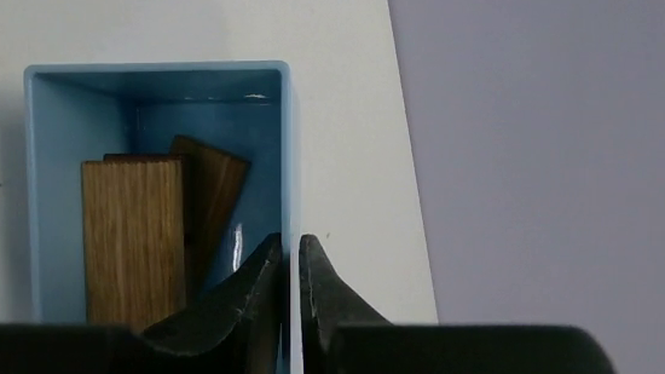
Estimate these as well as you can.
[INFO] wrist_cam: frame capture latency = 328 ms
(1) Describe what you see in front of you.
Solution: A light blue bin holding brown wooden blocks sits on a white surface, with a plain greyish-purple area off to the right. My dark gripper fingers are at the bottom of the view, one on each side of the bin's right wall.
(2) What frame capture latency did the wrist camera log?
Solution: The logged frame capture latency is 328 ms.
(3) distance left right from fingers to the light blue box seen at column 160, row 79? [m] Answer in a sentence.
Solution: The left-right offset of the light blue box seen at column 160, row 79 with respect to the end effector is 0.038 metres to the left.
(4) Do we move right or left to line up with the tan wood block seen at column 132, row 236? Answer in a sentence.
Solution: To grasp the tan wood block seen at column 132, row 236, the jaws have to slide left.
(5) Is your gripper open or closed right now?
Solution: It's nearly closed, with just a narrow gap between the fingers where the bin's wall is.
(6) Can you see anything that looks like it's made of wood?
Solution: Yes, brown wooden blocks.
